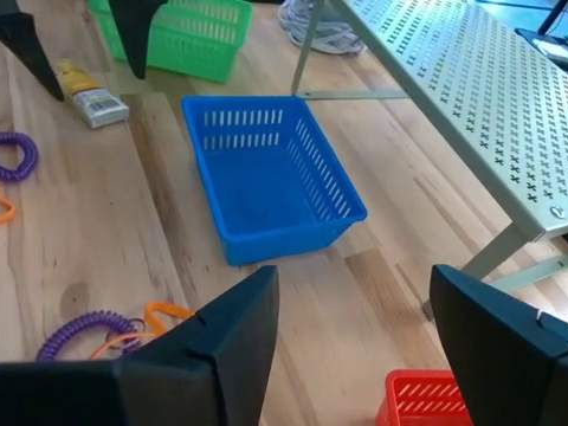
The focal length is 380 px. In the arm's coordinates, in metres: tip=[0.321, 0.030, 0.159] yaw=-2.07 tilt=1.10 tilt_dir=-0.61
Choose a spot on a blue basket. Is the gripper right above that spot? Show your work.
Blue basket: at (269, 178)
Spot straight below the gripper: (281, 424)
Error right in the picture ≈ -0.030 m
Error up in the picture ≈ 0.210 m
Picture right, in the arm's axes = (cos(yaw), sin(yaw)) = (cos(-2.07), sin(-2.07)) = (-0.479, -0.878)
Picture up, in the arm's axes = (-sin(yaw), cos(yaw)) = (0.878, -0.479)
Move = error right * picture right + error up * picture up = -0.030 * (-0.479, -0.878) + 0.210 * (0.878, -0.479) = (0.199, -0.074) m
New position = tip + move = (0.321, 0.030) + (0.199, -0.074) = (0.520, -0.044) m
Distance to move = sqrt(0.199^2 + (-0.074)^2) = 0.212 m
Lined up (within 0.02 m)? 0.212 >= 0.02, so no
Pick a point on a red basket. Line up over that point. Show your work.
Red basket: at (420, 398)
Spot straight below the gripper: (281, 424)
Error right in the picture ≈ 0.085 m
Error up in the picture ≈ 0.014 m
Picture right, in the arm's axes = (cos(yaw), sin(yaw)) = (cos(-2.07), sin(-2.07)) = (-0.479, -0.878)
Picture up, in the arm's axes = (-sin(yaw), cos(yaw)) = (0.878, -0.479)
Move = error right * picture right + error up * picture up = 0.085 * (-0.479, -0.878) + 0.014 * (0.878, -0.479) = (-0.028, -0.081) m
New position = tip + move = (0.321, 0.030) + (-0.028, -0.081) = (0.293, -0.051) m
Distance to move = sqrt((-0.028)^2 + (-0.081)^2) = 0.086 m
Already lined up (within 0.02 m)? 0.086 >= 0.02, so no
